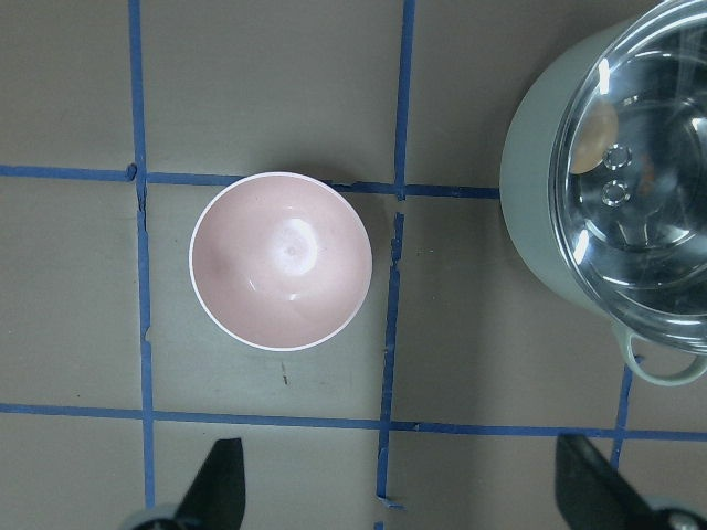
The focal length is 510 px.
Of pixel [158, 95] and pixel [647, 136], pixel [647, 136] is higher.
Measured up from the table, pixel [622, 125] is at 1.8 inches.
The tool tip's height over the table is 13.0 inches.
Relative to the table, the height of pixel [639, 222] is 1.7 inches.
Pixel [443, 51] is 0.0 inches above the table.
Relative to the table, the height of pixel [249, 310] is 1.5 inches.
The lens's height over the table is 18.8 inches.
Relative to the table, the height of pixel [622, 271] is 2.2 inches.
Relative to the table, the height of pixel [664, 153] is 1.6 inches.
